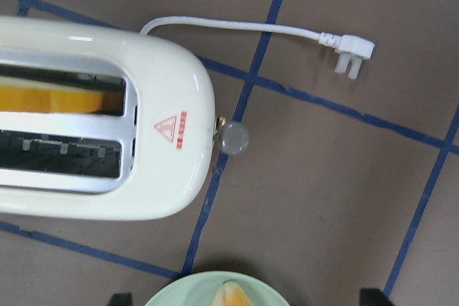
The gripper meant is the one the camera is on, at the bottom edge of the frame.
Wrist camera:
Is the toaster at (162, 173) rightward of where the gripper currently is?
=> no
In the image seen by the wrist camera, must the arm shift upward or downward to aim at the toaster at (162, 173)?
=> Looks like up.
